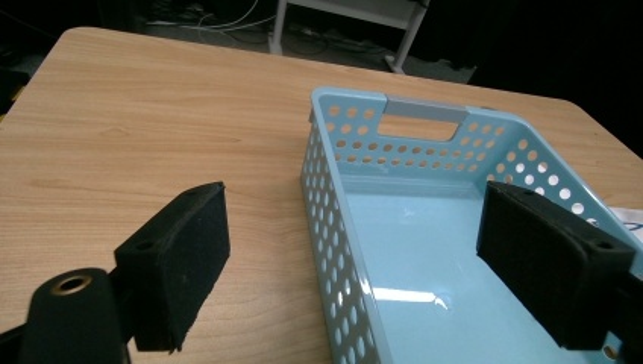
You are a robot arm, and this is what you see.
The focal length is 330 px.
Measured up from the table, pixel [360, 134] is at five centimetres.
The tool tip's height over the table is thirteen centimetres.
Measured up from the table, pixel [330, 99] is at eight centimetres.
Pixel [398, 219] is zero centimetres above the table.
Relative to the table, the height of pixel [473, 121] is seven centimetres.
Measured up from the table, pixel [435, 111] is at eight centimetres.
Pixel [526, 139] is eight centimetres above the table.
